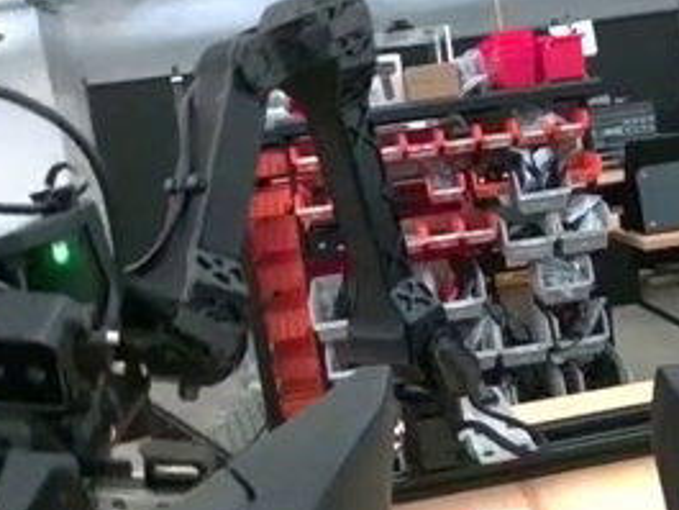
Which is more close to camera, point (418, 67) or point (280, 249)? Point (418, 67)
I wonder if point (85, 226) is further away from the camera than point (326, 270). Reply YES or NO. NO
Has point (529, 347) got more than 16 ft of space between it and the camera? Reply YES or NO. NO
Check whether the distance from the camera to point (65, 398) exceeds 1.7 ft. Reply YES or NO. NO
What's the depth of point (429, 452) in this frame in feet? 2 ft
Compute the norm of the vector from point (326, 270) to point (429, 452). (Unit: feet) 6 ft
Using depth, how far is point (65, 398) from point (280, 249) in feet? 8 ft
